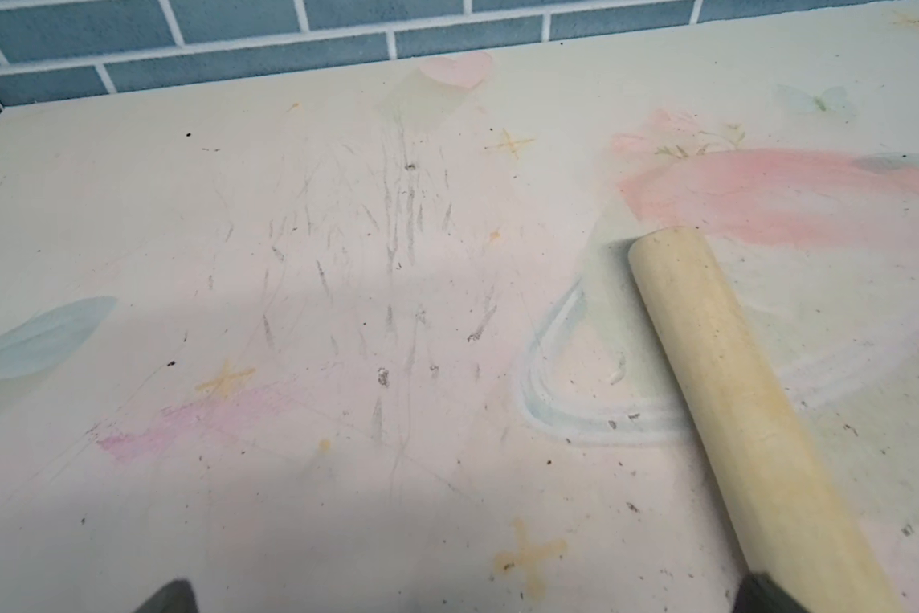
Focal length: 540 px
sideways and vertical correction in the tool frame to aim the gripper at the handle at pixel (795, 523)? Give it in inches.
The sideways and vertical offset from the gripper's axis to the handle at pixel (795, 523) is 3.8 inches to the right and 1.7 inches down.
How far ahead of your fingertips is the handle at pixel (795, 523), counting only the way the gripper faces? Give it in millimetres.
Estimated 48 millimetres.
